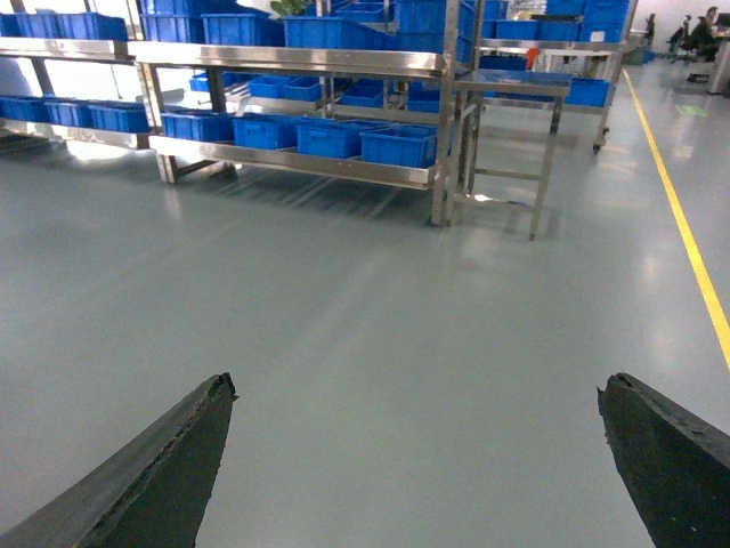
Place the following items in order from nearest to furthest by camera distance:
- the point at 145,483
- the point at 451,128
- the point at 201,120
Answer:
1. the point at 145,483
2. the point at 451,128
3. the point at 201,120

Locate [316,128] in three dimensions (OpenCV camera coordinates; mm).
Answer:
(-312, -855, 2514)

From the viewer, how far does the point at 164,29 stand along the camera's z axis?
2559 mm

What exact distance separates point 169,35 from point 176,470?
3078 mm

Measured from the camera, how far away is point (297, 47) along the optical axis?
2345 mm

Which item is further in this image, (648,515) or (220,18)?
(220,18)

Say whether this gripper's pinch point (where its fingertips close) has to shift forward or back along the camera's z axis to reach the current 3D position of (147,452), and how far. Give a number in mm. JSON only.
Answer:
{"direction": "back", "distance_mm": 27}

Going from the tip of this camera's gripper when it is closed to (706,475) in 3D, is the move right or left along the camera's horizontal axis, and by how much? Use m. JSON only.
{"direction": "right", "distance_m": 0.044}

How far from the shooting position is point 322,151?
8.353ft

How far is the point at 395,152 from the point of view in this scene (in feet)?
7.806

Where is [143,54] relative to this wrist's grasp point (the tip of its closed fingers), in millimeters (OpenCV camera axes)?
(-1345, -1360, 2550)

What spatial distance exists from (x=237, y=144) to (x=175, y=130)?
0.445m

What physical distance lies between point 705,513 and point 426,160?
2.457m

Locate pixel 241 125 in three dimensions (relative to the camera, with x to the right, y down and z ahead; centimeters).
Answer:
(-77.7, -93.8, 269.4)

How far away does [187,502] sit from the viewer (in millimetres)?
81

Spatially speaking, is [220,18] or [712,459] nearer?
[712,459]

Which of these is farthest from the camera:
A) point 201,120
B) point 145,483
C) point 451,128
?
point 201,120

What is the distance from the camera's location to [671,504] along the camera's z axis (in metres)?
0.080

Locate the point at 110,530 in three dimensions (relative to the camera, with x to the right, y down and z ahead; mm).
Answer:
(-35, 33, 61)

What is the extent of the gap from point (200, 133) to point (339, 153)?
0.918m

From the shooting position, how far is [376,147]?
95.02 inches

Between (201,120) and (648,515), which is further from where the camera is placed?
(201,120)

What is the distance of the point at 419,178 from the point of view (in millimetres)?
2381

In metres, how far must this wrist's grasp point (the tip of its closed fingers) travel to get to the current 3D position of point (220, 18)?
2.807

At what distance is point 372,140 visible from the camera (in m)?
2.408

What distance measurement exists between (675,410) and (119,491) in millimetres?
95

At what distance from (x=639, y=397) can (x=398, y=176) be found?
2392mm
